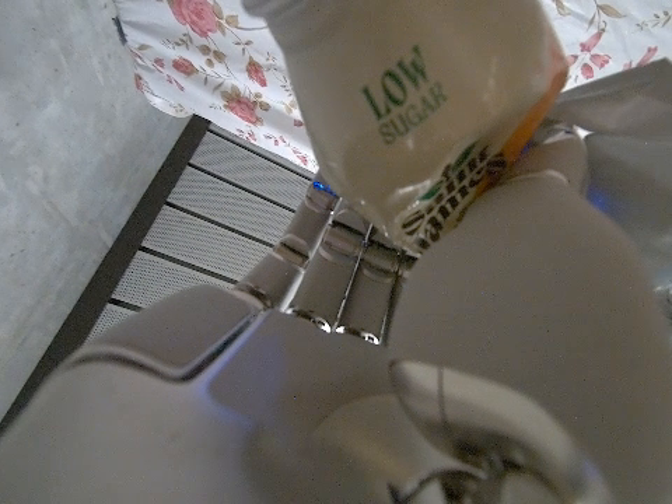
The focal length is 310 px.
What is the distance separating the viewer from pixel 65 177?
0.894 meters

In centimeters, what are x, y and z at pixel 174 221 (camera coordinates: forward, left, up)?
(136.9, 65.5, 11.2)

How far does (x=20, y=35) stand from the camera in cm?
65.6

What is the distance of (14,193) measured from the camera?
762 millimetres

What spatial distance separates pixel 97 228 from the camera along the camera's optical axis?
113.0 centimetres

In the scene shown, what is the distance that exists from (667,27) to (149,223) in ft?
4.949

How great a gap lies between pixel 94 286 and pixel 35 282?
0.277 m

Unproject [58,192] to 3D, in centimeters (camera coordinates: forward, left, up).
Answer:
(88.9, 70.5, 13.9)

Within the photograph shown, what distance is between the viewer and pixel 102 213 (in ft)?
3.695

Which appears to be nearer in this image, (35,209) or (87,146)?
(35,209)

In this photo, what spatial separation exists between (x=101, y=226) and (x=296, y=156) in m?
0.809

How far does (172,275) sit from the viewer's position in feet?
4.290

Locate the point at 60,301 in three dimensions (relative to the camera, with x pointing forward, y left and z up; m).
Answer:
(1.078, 0.856, -0.148)

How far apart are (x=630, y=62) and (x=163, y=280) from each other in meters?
1.432

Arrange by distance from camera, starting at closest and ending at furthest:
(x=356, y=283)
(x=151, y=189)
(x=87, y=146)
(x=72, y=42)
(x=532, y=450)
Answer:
(x=532, y=450)
(x=356, y=283)
(x=72, y=42)
(x=87, y=146)
(x=151, y=189)

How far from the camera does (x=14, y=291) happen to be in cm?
86.6

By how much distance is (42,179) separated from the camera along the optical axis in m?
0.825

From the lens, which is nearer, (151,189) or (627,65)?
(627,65)

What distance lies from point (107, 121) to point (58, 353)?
708 mm

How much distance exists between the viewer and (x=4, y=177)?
0.727 meters

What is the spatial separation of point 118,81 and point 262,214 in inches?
26.16

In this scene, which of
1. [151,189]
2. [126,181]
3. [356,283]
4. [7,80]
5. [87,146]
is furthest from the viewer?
[151,189]

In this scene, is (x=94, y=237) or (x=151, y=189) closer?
(x=94, y=237)
